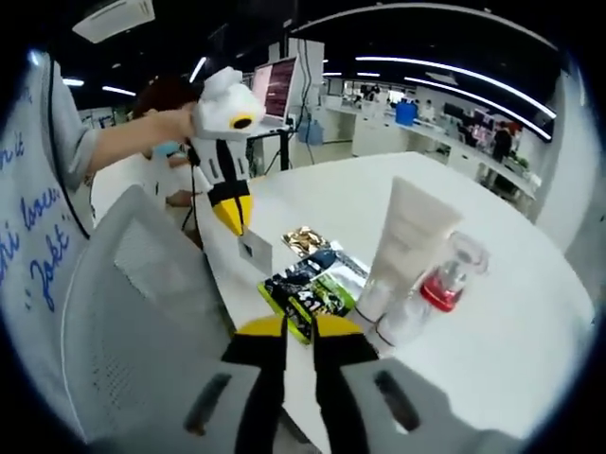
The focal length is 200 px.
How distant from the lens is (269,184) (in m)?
0.526

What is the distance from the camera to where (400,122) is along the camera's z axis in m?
2.268

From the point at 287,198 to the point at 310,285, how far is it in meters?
0.254

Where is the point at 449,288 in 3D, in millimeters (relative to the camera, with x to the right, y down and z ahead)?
(111, 47, 114)

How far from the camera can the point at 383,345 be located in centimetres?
14.0

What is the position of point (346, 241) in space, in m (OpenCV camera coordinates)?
(0.080, 0.028, 0.354)

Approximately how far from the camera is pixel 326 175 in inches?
23.16

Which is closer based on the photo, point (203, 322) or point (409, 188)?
point (409, 188)

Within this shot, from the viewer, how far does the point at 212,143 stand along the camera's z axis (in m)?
0.211

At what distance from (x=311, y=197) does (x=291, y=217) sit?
9.8cm

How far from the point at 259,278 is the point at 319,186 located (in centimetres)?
32.0

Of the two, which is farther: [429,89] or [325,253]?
[429,89]

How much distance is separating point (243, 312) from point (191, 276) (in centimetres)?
10.3

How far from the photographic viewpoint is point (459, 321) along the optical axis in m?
0.207

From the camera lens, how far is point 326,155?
299.9 cm

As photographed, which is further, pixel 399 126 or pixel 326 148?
pixel 326 148

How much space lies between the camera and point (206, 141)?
0.205m

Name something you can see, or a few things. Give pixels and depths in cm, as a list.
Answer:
- small pale sachet [254,253]: 24.2 cm
- red-pump bottle [444,281]: 11.7 cm
- monitor [275,90]: 54.7 cm
